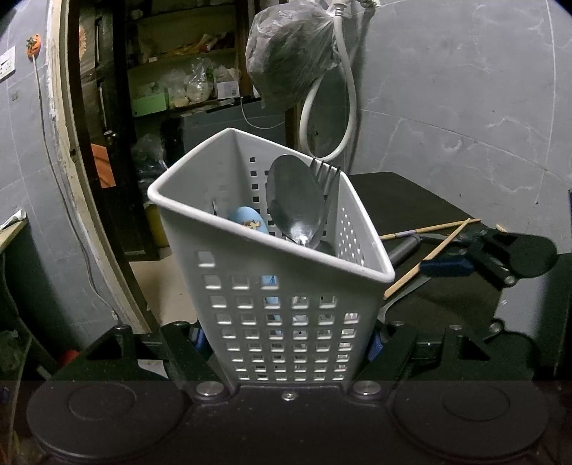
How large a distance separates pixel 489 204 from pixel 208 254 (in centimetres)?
49.3

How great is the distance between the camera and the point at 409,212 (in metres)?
0.433

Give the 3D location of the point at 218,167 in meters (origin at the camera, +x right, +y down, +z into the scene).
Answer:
(-0.038, -0.042, 0.134)

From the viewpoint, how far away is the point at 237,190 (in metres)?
0.168

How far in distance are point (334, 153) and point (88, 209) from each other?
774mm

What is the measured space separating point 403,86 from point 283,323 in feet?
2.027

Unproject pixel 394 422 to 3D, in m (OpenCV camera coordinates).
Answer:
(0.023, 0.038, 0.045)

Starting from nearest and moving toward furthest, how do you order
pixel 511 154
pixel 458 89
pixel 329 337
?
pixel 329 337 < pixel 511 154 < pixel 458 89

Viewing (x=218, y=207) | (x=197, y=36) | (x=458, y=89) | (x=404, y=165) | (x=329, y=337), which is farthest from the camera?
(x=197, y=36)

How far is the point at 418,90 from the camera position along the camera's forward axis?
0.455 m

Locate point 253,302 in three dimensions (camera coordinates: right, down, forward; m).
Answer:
(-0.012, 0.019, 0.091)

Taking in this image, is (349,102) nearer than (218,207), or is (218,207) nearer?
(218,207)

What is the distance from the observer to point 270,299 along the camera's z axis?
0.092m

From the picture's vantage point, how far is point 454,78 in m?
0.356

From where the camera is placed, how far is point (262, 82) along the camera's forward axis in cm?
55.6

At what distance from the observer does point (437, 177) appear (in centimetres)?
49.0

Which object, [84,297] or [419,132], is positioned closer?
[419,132]

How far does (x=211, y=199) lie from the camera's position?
128 mm

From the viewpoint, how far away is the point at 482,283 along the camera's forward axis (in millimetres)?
274

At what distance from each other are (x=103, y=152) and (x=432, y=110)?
1.573 m

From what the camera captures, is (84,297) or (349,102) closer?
(349,102)

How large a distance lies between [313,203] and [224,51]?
1936 millimetres

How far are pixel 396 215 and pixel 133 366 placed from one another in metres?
0.435
